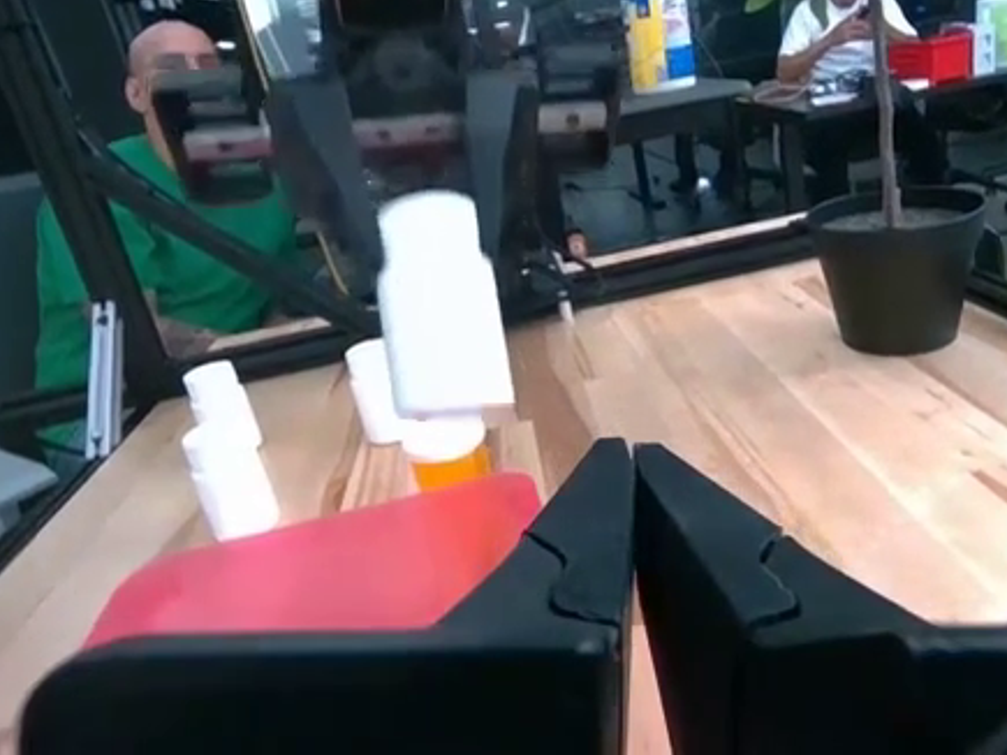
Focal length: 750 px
* **the bottle seen at (434, 283) grip opening:** 4 centimeters
* **the bottle seen at (434, 283) actual length:** 8 centimeters
* **distant one of the bottle seen at (434, 283), the green shirt seen at (209, 299):** the green shirt
